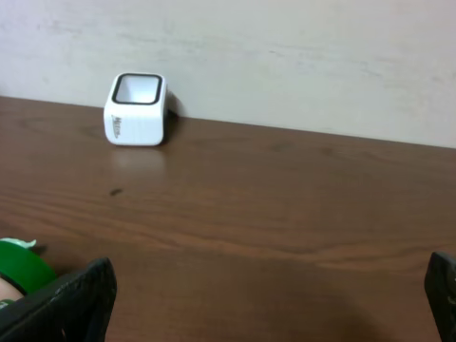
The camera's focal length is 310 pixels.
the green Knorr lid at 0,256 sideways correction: Left 0.185 meters
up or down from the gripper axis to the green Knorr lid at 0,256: Down
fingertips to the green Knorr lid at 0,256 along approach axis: 0.095 meters
